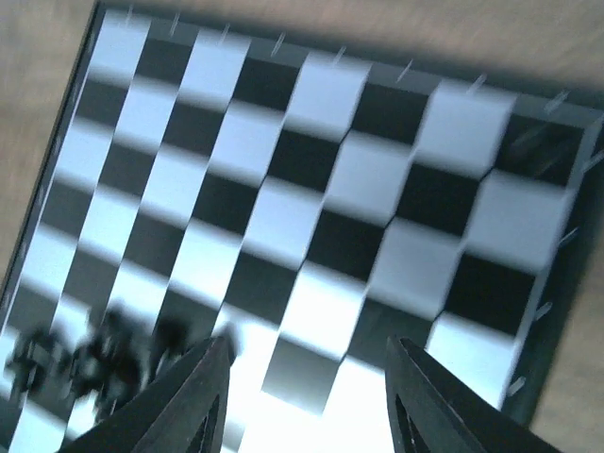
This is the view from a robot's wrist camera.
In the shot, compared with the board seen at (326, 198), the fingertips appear lower.
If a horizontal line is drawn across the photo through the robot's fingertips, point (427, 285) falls above it.
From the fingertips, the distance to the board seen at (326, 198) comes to 0.090 metres.
